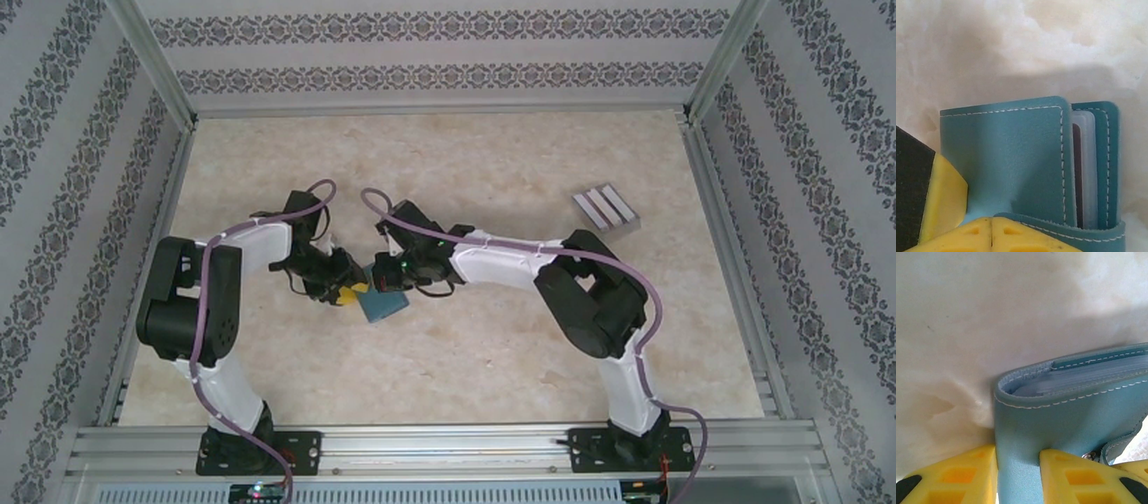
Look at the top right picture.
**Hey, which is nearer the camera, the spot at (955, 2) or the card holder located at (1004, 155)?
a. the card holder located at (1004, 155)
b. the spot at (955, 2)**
a

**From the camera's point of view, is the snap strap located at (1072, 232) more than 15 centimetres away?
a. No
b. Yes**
a

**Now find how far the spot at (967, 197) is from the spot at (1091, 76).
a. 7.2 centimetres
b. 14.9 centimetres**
a

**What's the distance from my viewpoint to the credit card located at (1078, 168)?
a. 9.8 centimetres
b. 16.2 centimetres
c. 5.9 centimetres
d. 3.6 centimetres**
a

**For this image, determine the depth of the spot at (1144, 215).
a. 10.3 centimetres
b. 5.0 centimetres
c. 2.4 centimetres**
a

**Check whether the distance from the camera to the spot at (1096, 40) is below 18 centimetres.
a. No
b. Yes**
b

